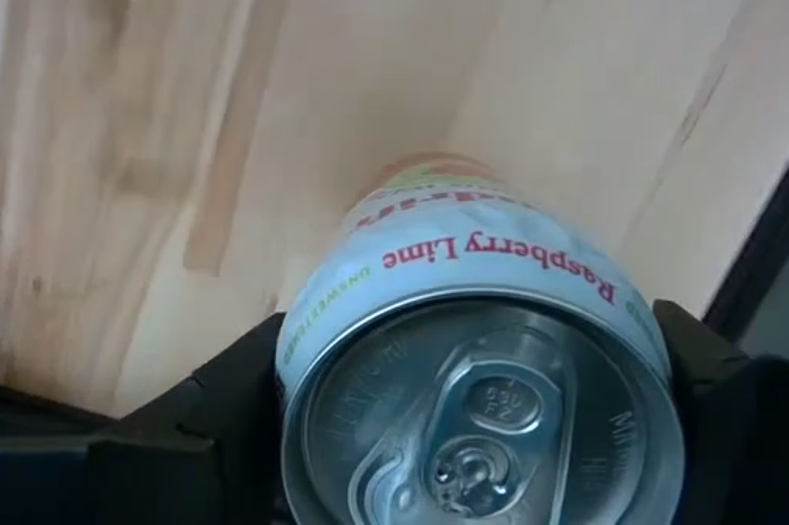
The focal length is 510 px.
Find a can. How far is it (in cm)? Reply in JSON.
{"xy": [470, 373], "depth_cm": 7.1}
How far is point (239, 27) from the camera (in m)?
0.197
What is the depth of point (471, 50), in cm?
20.3
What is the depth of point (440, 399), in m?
0.073
